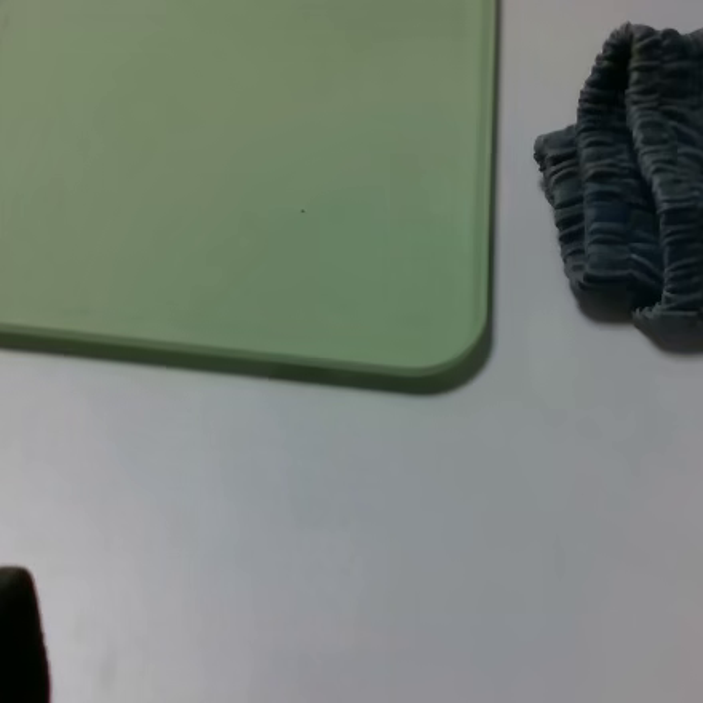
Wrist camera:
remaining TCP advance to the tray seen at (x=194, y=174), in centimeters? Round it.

Approx. 33 cm

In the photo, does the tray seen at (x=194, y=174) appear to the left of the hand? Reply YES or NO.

YES

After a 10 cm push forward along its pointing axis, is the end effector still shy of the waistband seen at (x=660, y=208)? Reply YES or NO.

YES

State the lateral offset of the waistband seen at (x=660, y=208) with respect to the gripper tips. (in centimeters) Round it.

Right by 10 cm

